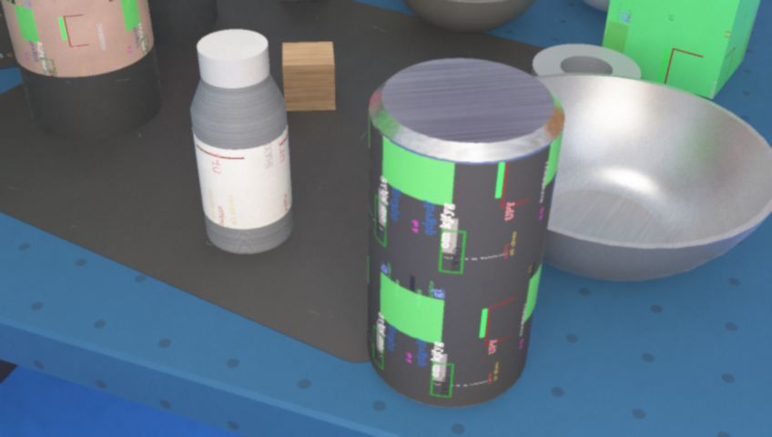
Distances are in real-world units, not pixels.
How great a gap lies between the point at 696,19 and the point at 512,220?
11.95 inches

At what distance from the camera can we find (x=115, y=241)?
42.3 centimetres

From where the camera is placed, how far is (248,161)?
387 millimetres

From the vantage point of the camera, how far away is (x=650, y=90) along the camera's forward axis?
458mm

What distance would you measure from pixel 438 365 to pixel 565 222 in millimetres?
141

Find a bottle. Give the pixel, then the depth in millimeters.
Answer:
[241,144], 381 millimeters

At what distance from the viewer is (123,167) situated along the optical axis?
474mm

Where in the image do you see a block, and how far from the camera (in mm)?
(309, 76), 513 mm

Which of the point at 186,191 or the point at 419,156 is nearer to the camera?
the point at 419,156

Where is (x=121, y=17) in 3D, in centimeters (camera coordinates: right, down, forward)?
(-14.1, -10.7, 46.7)

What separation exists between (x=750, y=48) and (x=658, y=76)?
0.096m

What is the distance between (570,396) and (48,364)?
0.742 feet

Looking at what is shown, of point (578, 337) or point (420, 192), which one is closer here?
point (420, 192)

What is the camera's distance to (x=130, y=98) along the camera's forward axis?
49.4cm

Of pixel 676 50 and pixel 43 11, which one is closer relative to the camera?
pixel 43 11

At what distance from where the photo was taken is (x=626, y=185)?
0.459m

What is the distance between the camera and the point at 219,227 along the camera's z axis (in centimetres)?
41.2

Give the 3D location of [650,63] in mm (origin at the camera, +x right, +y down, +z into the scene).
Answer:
(168, -99, 557)

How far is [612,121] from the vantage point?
0.468 m
